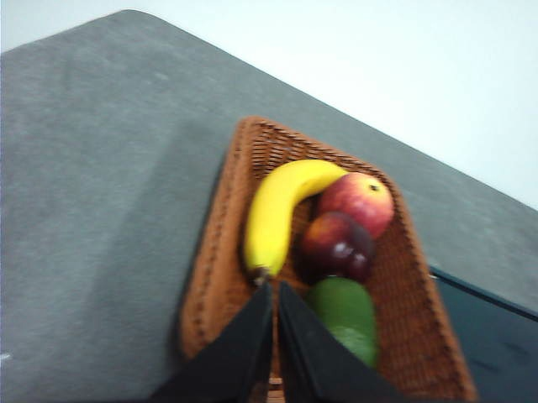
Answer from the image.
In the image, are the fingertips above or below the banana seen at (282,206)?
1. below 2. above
1.
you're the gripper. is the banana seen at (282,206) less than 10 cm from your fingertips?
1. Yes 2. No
2.
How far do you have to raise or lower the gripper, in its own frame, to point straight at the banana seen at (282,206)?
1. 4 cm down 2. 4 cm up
1.
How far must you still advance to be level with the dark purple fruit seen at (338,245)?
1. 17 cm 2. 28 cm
1.
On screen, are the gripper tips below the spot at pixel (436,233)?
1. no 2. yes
2.
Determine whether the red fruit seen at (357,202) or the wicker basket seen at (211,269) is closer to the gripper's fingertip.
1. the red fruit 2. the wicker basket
2.
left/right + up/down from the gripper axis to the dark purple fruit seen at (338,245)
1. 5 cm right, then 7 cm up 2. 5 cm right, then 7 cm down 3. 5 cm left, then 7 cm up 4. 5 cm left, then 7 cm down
2.
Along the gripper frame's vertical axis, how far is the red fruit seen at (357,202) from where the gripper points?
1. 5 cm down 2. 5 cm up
1.
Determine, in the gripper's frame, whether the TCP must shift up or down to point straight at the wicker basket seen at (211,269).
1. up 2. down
2.
